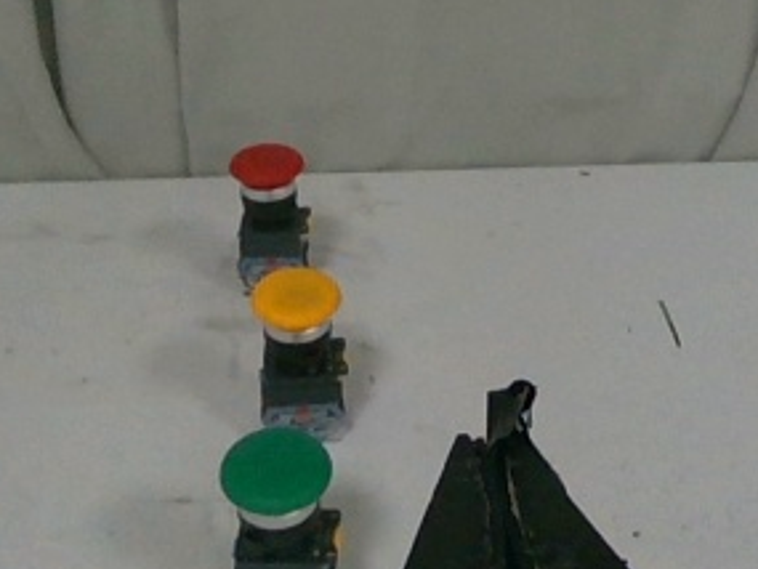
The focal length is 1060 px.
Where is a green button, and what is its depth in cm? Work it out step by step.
Location: (280, 469)
Endpoints: (222, 471), (331, 471)
Apparent size = 331 - 222 = 109 px
True size ≈ 3.7 cm
Depth = focal length · true size / apparent size = 1060 · 3.7 / 109 = 36.0 cm
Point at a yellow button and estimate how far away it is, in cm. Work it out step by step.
Location: (296, 299)
Endpoints: (253, 301), (339, 301)
Apparent size = 339 - 253 = 86 px
True size ≈ 3.6 cm
Depth = focal length · true size / apparent size = 1060 · 3.6 / 86 = 44.4 cm
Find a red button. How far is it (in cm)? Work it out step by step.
Location: (267, 166)
Endpoints: (230, 167), (301, 167)
Apparent size = 301 - 230 = 71 px
True size ≈ 3.6 cm
Depth = focal length · true size / apparent size = 1060 · 3.6 / 71 = 53.7 cm
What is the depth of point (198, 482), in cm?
46.0
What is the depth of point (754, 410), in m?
0.493
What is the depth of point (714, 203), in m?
0.646
